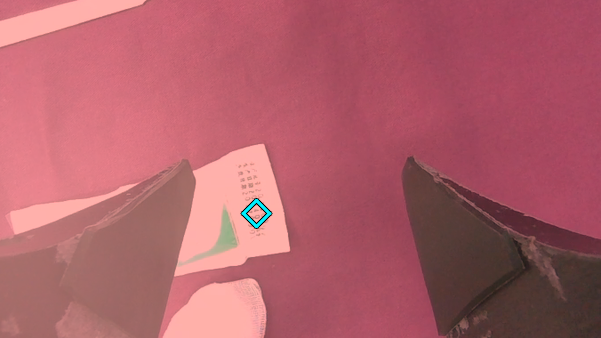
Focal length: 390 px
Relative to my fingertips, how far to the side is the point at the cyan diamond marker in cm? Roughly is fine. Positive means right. -2
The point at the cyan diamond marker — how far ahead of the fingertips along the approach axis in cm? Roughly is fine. 1
